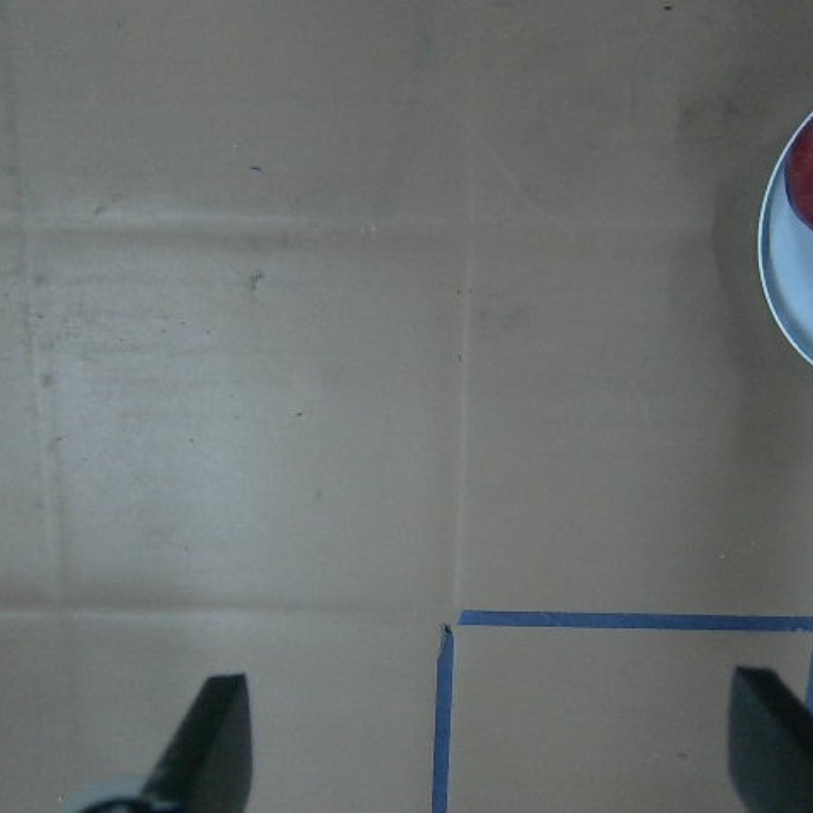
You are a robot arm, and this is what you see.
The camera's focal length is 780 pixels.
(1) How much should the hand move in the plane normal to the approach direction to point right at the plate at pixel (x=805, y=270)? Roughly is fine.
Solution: right 8 in and up 4 in
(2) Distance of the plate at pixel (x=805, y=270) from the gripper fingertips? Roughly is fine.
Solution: ~14 in
